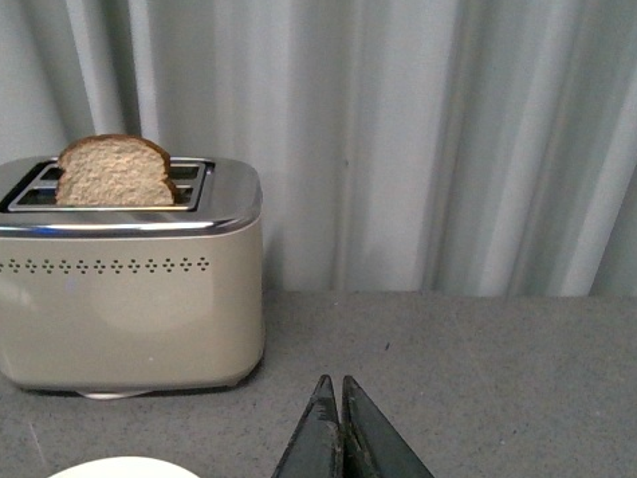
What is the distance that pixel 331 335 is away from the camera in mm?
592

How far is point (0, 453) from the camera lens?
0.415 m

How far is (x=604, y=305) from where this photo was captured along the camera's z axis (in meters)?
0.681

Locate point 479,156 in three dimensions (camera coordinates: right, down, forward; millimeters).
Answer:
(187, -96, 646)

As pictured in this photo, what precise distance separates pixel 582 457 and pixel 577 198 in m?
0.319

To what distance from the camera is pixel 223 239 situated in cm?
41.3

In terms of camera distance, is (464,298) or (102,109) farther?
(464,298)

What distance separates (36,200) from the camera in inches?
17.48

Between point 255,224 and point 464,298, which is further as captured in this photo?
point 464,298

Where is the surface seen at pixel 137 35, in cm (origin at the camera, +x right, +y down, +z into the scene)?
(-18.3, -20.5, 53.7)

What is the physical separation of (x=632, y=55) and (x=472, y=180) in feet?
0.644

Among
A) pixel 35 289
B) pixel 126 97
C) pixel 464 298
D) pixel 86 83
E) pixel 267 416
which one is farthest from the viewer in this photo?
pixel 464 298

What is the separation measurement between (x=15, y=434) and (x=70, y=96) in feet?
1.161

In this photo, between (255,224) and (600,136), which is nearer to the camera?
(255,224)

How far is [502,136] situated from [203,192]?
0.354 metres

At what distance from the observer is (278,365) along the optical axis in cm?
53.8

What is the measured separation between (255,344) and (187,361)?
2.66 inches

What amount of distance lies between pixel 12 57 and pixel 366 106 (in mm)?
372

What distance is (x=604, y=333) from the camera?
62.5 centimetres

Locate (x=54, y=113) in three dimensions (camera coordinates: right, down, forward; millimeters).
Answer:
(-286, -136, 564)

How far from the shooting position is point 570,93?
0.603 m

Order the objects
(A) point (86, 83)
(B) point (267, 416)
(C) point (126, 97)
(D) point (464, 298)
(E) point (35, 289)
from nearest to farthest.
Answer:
(E) point (35, 289), (B) point (267, 416), (A) point (86, 83), (C) point (126, 97), (D) point (464, 298)

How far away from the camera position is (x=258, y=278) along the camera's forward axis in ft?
1.548
